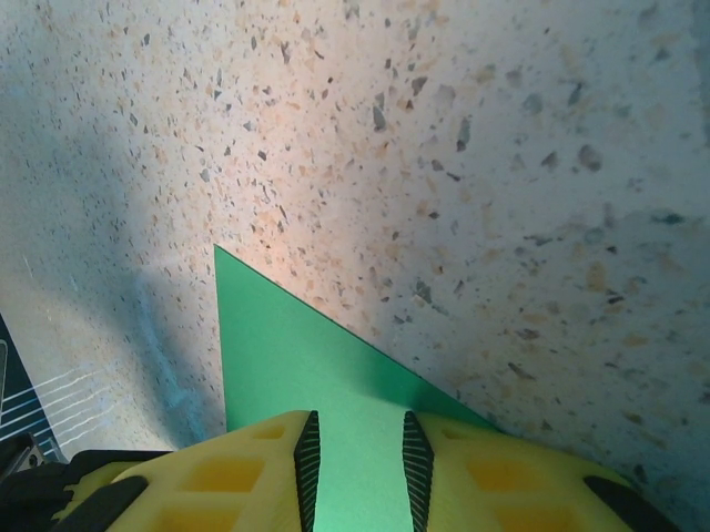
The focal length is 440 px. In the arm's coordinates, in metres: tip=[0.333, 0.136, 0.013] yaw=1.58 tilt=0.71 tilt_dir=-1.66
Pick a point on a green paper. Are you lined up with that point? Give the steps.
Green paper: pixel (290, 359)
Going straight down, the gripper lands at: (384, 413)
Error right in the picture ≈ -0.033 m
Error up in the picture ≈ 0.000 m
Picture right, in the arm's axes = (cos(yaw), sin(yaw)) = (cos(1.58), sin(1.58)) = (-0.009, 1.000)
Picture up, in the arm's axes = (-sin(yaw), cos(yaw)) = (-1.000, -0.009)
Move = error right × picture right + error up × picture up = -0.033 × (-0.009, 1.000) + 0.000 × (-1.000, -0.009) = (0.000, -0.033) m
Target = tip + move = (0.333, 0.136) + (0.000, -0.033) = (0.333, 0.103) m
Length of the move = √(0.000² + (-0.033)²) = 0.033 m
Lined up (within 0.02 m)? 0.033 ≥ 0.02, so no
